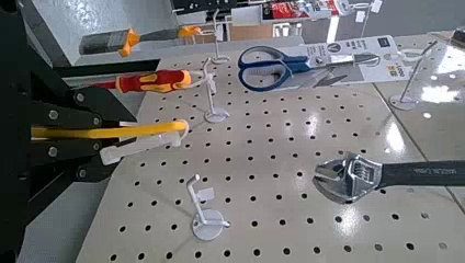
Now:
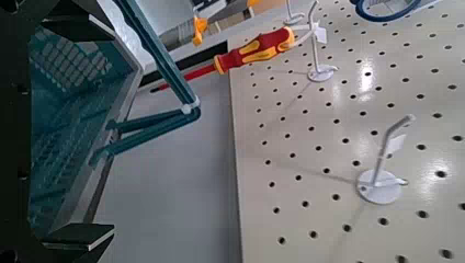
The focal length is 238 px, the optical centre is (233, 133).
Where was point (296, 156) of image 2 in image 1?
[161, 183]
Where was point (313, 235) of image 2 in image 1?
[140, 256]
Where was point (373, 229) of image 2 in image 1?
[188, 259]
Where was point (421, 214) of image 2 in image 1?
[226, 253]
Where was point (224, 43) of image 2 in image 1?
[156, 61]
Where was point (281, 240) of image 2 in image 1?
[113, 257]
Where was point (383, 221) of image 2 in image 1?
[198, 255]
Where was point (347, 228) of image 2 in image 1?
[169, 255]
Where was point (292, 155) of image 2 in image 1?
[159, 181]
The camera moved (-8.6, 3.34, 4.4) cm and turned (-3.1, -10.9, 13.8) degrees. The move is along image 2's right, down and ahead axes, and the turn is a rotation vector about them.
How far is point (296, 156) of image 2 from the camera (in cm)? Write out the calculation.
Match in image 1: (161, 183)
Lens distortion: small
With the camera's turn undone = (161, 183) rotated by (3.1, 10.9, -13.8) degrees = (220, 178)
Parallax in x = 220 - 296 = -76 px
Pixels from centre = 220 - 233 = -13 px
Depth = (focal length · move right - pixels from centre · move ahead) / parallax = (238 · (-8.6) - (-13) · 4.4) / (-76) = (-2046.8 - (-57.2)) / (-76) = -1989.6 / (-76) = 26.2 cm
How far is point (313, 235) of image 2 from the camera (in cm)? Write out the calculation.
Match in image 1: (140, 256)
Lens distortion: small
With the camera's turn undone = (140, 256) rotated by (3.1, 10.9, -13.8) degrees = (218, 248)
Parallax in x = 218 - 313 = -95 px
Pixels from centre = 218 - 233 = -15 px
Depth = (focal length · move right - pixels from centre · move ahead) / parallax = (238 · (-8.6) - (-15) · 4.4) / (-95) = (-2046.8 - (-66)) / (-95) = -1980.8 / (-95) = 20.9 cm
